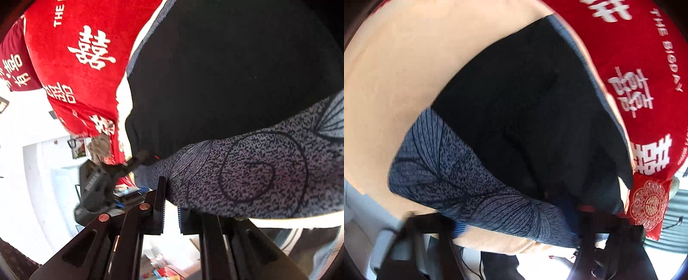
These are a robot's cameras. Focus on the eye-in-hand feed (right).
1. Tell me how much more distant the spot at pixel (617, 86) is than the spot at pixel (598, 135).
~7.5 centimeters
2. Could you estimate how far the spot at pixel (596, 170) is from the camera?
~20.7 centimeters
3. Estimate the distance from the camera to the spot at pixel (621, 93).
~30.7 centimeters
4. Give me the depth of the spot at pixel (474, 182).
~8.6 centimeters
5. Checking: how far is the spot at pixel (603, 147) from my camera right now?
~23.9 centimeters
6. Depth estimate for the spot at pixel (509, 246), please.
~15.0 centimeters
